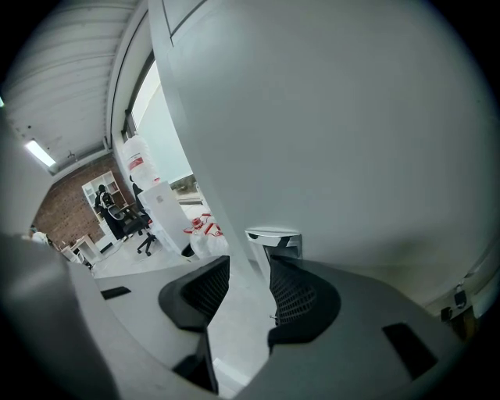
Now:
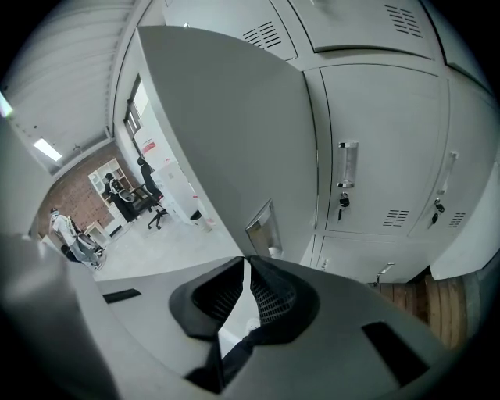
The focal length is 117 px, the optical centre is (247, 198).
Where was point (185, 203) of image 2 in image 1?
[175, 233]
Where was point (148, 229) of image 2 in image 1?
[138, 253]
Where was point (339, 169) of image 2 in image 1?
out of view
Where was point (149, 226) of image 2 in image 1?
[139, 251]
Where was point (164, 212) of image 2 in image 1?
[154, 237]
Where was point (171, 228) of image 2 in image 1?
[162, 256]
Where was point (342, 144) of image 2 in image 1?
out of view
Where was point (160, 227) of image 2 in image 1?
[150, 254]
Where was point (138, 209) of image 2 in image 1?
[127, 231]
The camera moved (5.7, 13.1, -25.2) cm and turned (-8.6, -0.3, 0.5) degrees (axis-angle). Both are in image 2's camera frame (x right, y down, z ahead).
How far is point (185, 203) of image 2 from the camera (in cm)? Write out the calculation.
In image 1: (175, 233)
Lens distortion: too large to triangulate
Depth ≈ 136.0 cm
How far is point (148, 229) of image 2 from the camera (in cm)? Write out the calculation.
In image 1: (138, 253)
Lens distortion: too large to triangulate
Depth ≈ 186.6 cm
